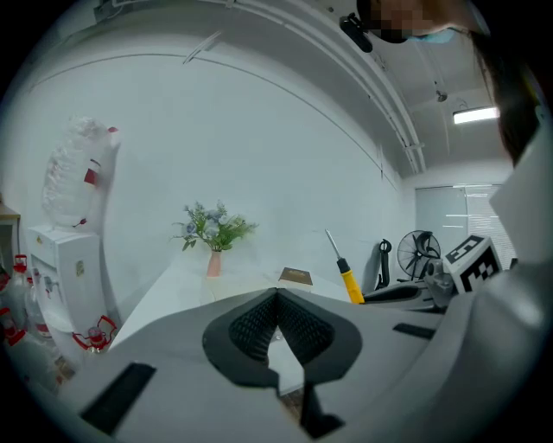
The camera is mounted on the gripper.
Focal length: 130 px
**Question:** Depth check: which is nearer the camera, point 210,215 or point 359,141? Answer in a sentence.
**Answer:** Point 210,215 is in front.

**Question:** Give the depth of point 371,138 relative to the camera. Roughly is fine. Tell me briefly.
**Answer:** Looks like 153 centimetres.

**Question:** Point 246,329 is how far from the camera? Roughly is fine. Tell me briefly.
**Answer:** Roughly 6 centimetres from the viewpoint.

**Question:** Determine whether point 243,125 is positioned farther from the camera than point 329,121.
**Answer:** no

**Question:** How far from the camera would you say point 204,148 is? Roughly is fine. Answer in a sentence.
**Answer:** That's 61 centimetres.

